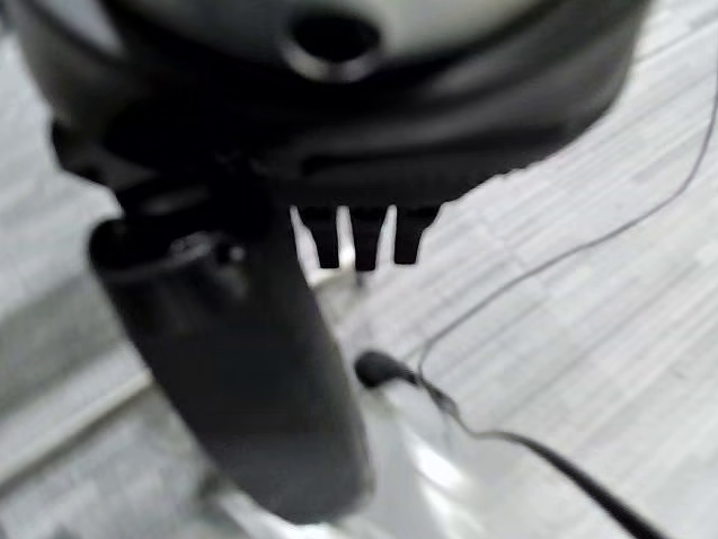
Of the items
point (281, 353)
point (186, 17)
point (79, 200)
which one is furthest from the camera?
point (79, 200)

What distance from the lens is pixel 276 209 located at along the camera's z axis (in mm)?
68

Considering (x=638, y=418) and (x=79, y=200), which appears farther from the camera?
(x=79, y=200)

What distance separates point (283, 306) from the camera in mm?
71

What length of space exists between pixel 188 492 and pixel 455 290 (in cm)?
59.6

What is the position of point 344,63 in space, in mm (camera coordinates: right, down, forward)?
(-2, -27, 45)

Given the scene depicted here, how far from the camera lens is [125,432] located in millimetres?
606

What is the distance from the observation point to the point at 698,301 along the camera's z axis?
2.065 ft

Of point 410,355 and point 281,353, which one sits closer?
point 281,353

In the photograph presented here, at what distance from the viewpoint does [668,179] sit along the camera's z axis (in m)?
0.709

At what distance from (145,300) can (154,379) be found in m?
0.019

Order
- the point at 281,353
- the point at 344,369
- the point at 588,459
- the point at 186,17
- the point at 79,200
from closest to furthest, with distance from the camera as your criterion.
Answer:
the point at 186,17, the point at 281,353, the point at 344,369, the point at 588,459, the point at 79,200

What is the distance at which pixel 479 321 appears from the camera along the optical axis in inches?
25.48

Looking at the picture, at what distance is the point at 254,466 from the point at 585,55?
0.349 ft

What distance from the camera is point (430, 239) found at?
709 millimetres

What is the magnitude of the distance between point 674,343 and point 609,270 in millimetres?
167

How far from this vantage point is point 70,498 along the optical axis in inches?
22.86

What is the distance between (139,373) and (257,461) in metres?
0.700

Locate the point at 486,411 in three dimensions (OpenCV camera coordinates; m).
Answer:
(0.227, 0.254, 0.601)

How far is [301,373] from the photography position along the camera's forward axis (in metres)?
0.078

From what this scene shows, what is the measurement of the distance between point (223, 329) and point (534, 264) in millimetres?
714

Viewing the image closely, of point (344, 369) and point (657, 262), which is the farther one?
point (657, 262)

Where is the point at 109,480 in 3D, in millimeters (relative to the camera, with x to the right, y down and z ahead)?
(-439, 372, 582)
